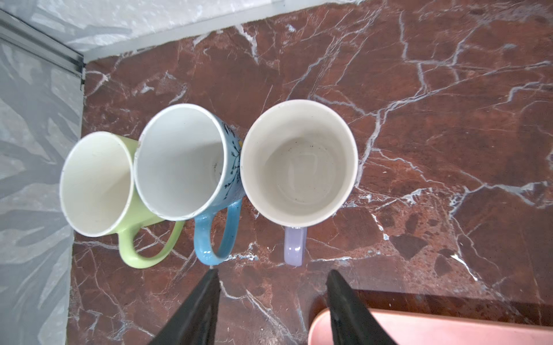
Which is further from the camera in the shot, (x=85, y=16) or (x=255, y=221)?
(x=85, y=16)

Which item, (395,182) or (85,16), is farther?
(85,16)

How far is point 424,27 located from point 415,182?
15.8 centimetres

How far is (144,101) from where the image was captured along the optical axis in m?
0.29

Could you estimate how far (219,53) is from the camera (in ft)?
0.88

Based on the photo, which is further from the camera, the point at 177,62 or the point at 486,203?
the point at 177,62

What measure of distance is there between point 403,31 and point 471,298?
0.854ft

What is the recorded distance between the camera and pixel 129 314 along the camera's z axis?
0.865 ft

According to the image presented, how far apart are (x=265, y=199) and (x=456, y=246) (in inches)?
7.43

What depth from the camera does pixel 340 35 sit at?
0.753ft

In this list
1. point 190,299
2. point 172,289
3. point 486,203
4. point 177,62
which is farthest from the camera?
point 177,62

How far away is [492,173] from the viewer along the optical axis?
184 mm

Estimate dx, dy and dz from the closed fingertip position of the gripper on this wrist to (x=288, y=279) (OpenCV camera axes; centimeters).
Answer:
(1.5, 6.4, 12.3)

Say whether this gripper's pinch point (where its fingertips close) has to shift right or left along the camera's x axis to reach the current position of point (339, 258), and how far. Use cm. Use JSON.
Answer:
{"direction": "right", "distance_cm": 6.9}

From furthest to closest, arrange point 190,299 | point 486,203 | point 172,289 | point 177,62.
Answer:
point 177,62 > point 172,289 > point 486,203 > point 190,299

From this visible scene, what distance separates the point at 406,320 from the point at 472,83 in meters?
0.23

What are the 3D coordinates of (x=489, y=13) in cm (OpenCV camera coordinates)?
(21.6, -15.0, 19.6)

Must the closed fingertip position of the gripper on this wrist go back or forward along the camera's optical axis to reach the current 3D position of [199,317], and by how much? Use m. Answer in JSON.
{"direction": "back", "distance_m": 0.025}

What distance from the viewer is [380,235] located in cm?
20.1

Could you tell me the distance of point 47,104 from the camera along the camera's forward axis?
0.34 m

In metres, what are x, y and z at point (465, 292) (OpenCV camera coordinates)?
(0.177, 0.106, 0.180)

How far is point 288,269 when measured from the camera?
22.0 cm

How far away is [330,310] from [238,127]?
0.689 feet

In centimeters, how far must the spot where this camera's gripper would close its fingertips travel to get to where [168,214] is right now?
9.8

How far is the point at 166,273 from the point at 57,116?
0.35 m

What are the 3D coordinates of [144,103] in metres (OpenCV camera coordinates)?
(-0.196, -0.096, 0.290)

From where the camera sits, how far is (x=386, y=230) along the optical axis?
200mm
